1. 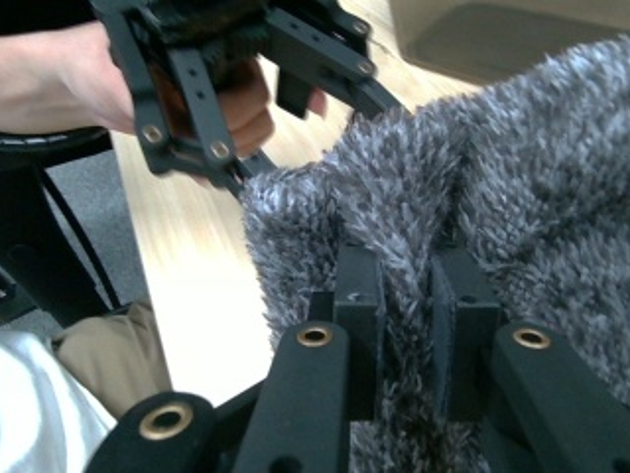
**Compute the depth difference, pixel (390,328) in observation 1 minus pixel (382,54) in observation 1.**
Around -309 millimeters, I think.

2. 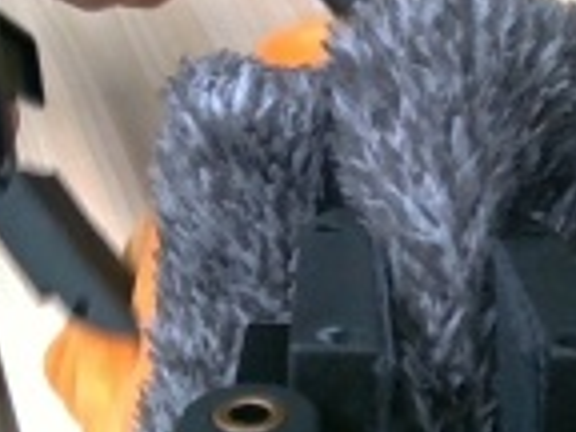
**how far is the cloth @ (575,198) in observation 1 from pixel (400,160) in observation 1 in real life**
About 39 millimeters apart.

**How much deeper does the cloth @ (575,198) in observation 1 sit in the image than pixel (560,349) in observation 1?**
Estimated 24 millimeters.

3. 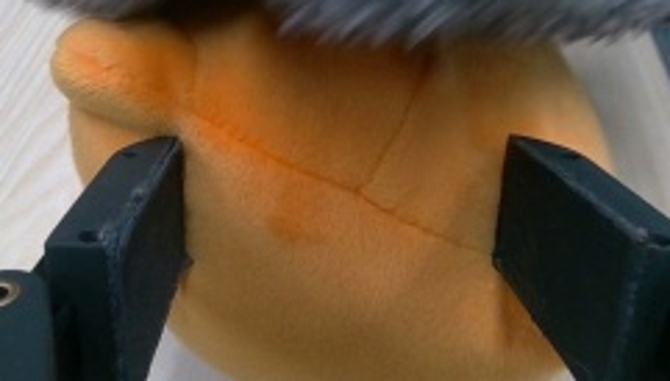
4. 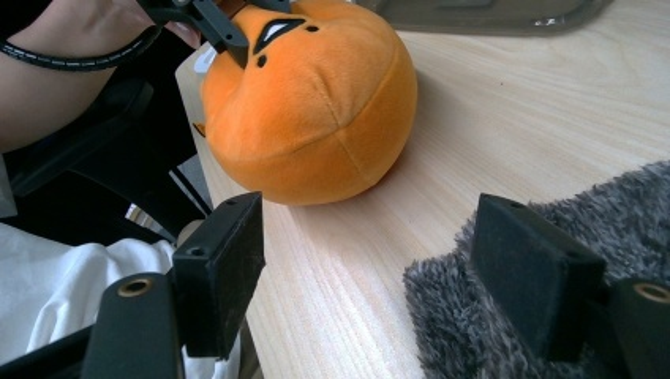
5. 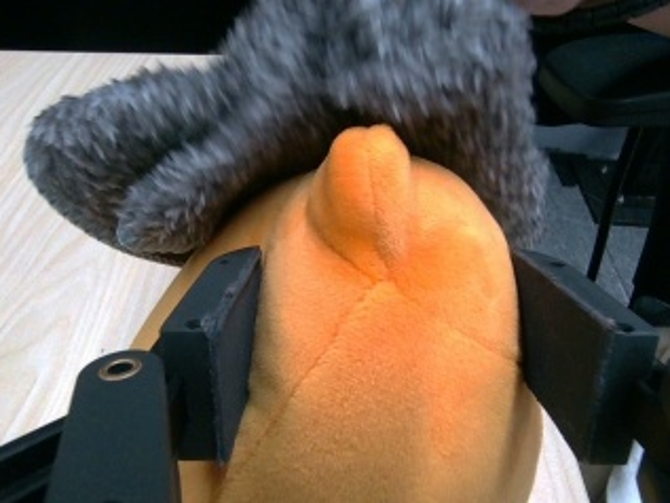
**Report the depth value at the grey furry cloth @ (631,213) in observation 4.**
Close to 108 millimeters.

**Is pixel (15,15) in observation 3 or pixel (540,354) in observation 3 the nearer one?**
Pixel (540,354) in observation 3.

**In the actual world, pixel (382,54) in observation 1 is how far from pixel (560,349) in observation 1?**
Roughly 382 millimeters in a straight line.

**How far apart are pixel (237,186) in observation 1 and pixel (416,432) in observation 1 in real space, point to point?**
I'd say 101 millimeters.

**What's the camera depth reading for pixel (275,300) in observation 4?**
The depth is 196 millimeters.

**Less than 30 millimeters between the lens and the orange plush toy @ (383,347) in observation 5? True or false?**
False.

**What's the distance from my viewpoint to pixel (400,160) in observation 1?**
83 millimeters or so.

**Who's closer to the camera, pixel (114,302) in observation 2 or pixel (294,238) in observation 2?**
Closer: pixel (294,238) in observation 2

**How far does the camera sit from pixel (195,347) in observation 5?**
Close to 67 millimeters.

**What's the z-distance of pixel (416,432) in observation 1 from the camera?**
I'd estimate 88 millimeters.

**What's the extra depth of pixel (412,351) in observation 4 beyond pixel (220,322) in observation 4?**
Around 75 millimeters deeper.

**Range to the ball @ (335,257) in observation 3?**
It's 92 millimeters away.

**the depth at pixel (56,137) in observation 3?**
Looks like 260 millimeters.

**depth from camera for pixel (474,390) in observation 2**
Pixel (474,390) in observation 2 sits about 83 millimeters away.

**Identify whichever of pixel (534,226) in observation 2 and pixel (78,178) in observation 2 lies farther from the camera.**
It's pixel (78,178) in observation 2.

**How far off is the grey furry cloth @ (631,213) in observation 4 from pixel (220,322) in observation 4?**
Best guess: 125 millimeters.

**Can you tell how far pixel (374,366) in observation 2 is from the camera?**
It's about 71 millimeters away.

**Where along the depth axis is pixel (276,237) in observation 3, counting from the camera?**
91 millimeters.

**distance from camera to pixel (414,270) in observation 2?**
Its depth is about 85 millimeters.

